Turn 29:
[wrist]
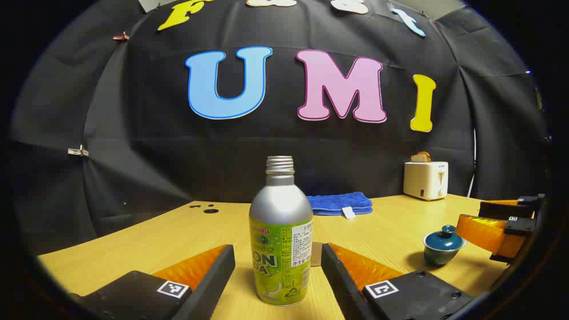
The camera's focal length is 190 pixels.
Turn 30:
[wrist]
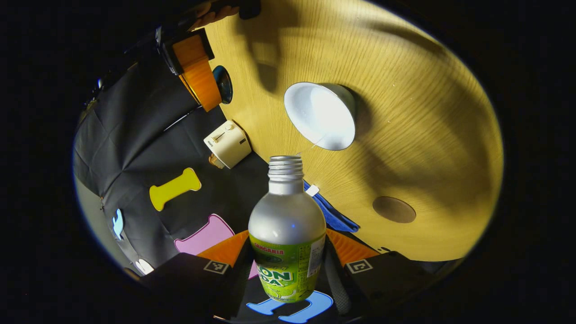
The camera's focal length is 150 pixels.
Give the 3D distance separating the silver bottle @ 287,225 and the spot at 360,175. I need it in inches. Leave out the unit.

8.7

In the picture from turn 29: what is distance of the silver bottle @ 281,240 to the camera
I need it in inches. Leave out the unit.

5.5

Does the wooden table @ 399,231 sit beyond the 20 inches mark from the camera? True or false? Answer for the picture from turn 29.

false

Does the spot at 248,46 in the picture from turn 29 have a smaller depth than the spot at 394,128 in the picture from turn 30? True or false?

false

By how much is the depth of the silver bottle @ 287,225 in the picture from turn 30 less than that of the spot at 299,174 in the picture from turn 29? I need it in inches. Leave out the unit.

19.2

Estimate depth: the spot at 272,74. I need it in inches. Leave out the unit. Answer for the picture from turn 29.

20.1

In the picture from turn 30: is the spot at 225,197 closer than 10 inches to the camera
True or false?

false

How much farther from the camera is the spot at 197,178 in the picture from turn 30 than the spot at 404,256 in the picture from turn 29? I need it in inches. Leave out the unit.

12.2

